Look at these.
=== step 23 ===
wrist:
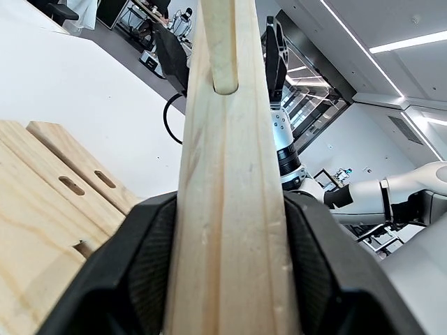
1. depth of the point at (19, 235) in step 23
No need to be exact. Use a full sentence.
The point at (19, 235) in step 23 has a depth from the camera of 16 cm.
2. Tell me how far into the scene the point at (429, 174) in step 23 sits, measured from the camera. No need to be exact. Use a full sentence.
Seen from the camera, the point at (429, 174) in step 23 lies at a depth of 28 cm.
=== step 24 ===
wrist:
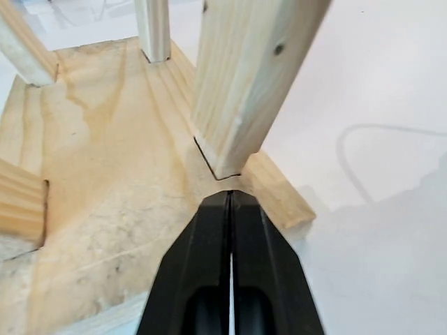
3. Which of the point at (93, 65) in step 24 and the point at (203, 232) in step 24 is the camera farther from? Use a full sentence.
Between the point at (93, 65) in step 24 and the point at (203, 232) in step 24, the more distant from the lens is the point at (93, 65) in step 24.
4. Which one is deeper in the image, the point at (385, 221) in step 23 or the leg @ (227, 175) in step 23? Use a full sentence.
Of the leg @ (227, 175) in step 23 and the point at (385, 221) in step 23, the more remote from the camera is the point at (385, 221) in step 23.
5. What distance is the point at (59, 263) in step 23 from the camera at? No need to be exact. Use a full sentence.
By my estimate, the point at (59, 263) in step 23 is 17 cm from the camera.
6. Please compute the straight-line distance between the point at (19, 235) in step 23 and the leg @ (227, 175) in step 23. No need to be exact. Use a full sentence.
The direct distance between the point at (19, 235) in step 23 and the leg @ (227, 175) in step 23 works out to 19 cm.
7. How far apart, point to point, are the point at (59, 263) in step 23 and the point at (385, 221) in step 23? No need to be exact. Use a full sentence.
From the point at (59, 263) in step 23 to the point at (385, 221) in step 23 it is 40 cm.
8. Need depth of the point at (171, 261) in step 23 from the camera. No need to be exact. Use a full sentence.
The estimated depth of the point at (171, 261) in step 23 from the camera is 7 cm.
